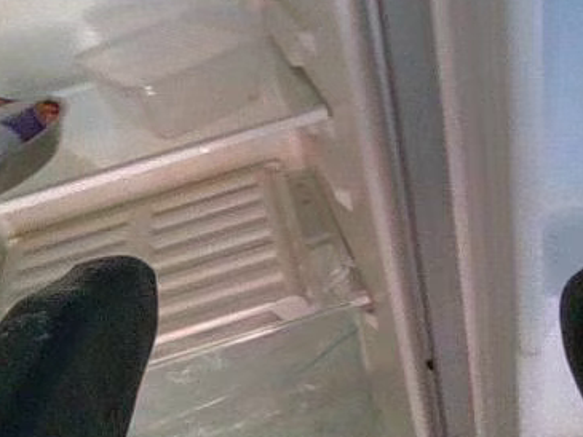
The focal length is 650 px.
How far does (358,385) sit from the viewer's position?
630 millimetres

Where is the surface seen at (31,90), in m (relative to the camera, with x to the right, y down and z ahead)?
(-0.255, -0.125, 0.654)

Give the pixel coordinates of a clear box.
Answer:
[179, 69]

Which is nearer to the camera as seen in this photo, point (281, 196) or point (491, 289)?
point (491, 289)

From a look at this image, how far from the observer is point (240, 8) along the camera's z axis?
0.629 m

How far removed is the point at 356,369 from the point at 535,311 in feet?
1.160

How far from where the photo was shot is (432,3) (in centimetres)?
27.6

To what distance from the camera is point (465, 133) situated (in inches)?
11.30

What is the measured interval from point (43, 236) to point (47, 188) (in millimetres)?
272

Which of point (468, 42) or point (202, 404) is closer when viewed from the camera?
point (468, 42)

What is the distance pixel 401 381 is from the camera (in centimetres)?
52.1

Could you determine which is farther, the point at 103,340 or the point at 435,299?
the point at 435,299

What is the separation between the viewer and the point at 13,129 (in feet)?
1.657

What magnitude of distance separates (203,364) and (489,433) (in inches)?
10.78

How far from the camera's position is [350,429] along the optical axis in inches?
25.98

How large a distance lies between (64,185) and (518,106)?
32.7 cm

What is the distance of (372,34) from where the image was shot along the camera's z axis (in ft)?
1.033

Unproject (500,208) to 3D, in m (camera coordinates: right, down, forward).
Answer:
(0.088, -0.004, 0.271)
